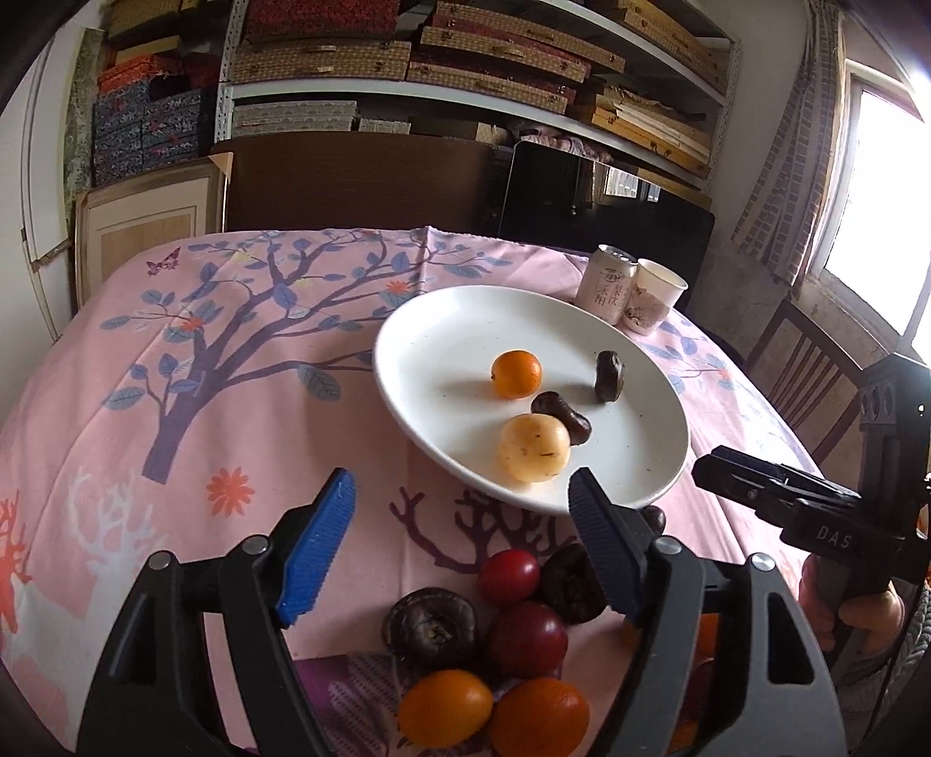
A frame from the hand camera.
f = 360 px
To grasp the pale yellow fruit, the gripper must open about 4 cm.
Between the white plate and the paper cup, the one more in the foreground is the white plate.
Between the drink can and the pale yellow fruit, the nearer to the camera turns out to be the pale yellow fruit.
